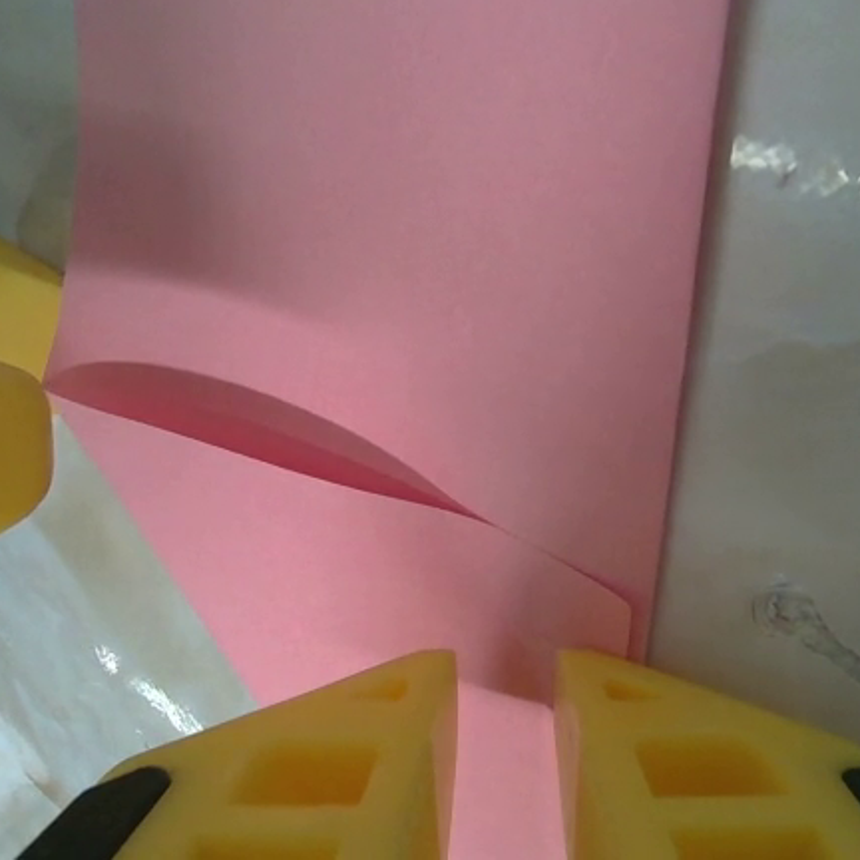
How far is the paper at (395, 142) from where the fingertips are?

roughly 6.5 cm

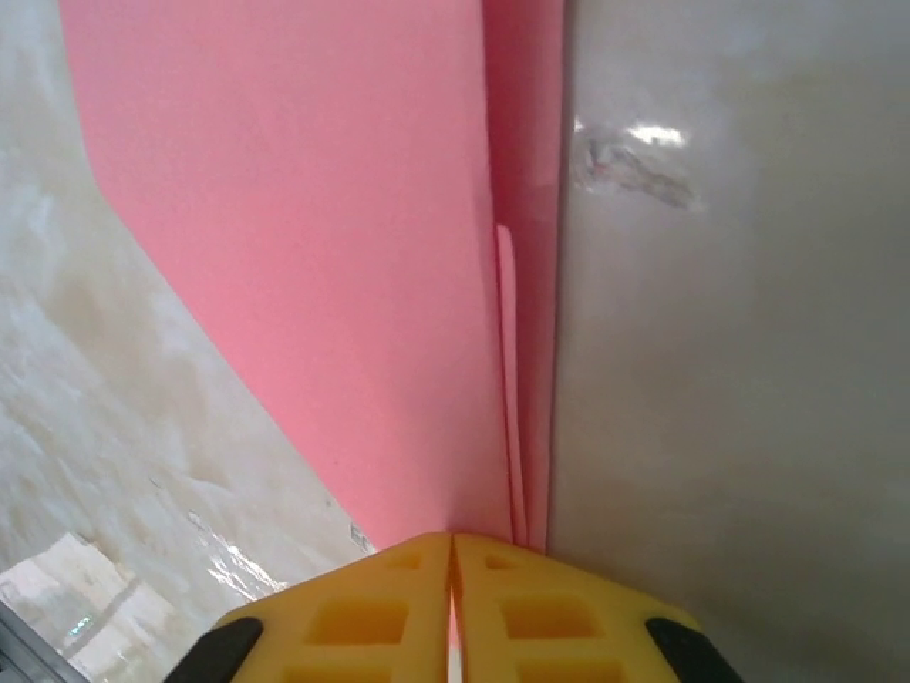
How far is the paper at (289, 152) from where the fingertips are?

roughly 7.0 cm

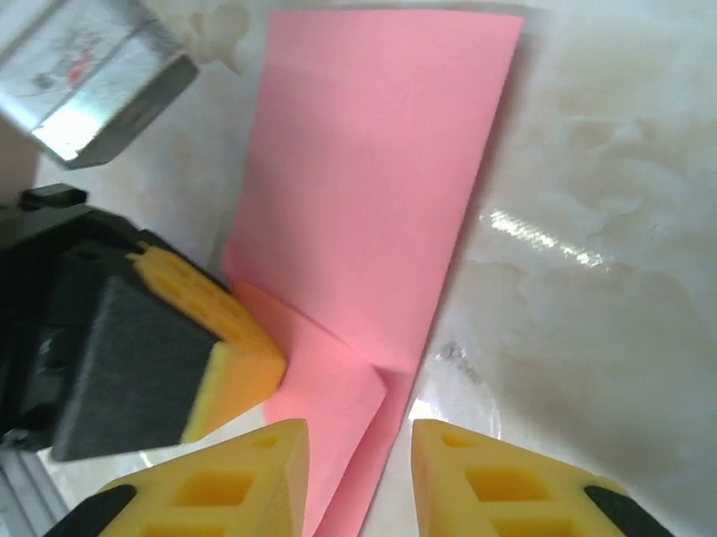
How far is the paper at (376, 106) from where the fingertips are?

roughly 9.9 cm

